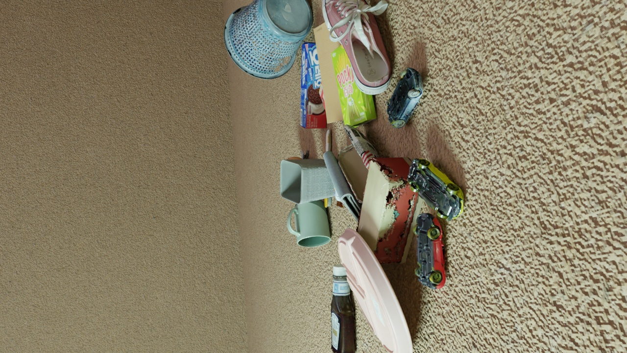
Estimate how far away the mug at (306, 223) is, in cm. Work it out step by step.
Opposite edges: (310, 201), (310, 247)
Real span ~ 11.2 cm
Apparent span = 247 - 201 = 46 px
Focal length ~ 450 px
Depth = focal length * real span / apparent span = 450 * 11.2 / 46 = 109.6 cm
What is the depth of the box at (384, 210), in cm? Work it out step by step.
Opposite edges: (401, 157), (381, 263)
Real span ~ 17.3 cm
Apparent span = sqrt((401 - 381)**2 + (263 - 157)**2) = 108 px
Depth = focal length * real span / apparent span = 450 * 17.3 / 108 = 72.1 cm
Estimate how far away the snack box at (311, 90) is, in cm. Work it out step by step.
Opposite edges: (313, 42), (312, 128)
Real span ~ 21.2 cm
Apparent span = sqrt((313 - 312)**2 + (128 - 42)**2) = 86 px
Depth = focal length * real span / apparent span = 450 * 21.2 / 86 = 110.9 cm
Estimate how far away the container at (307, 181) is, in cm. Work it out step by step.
Opposite edges: (279, 185), (333, 185)
Real span ~ 12.3 cm
Apparent span = 333 - 279 = 54 px
Depth = focal length * real span / apparent span = 450 * 12.3 / 54 = 102.5 cm
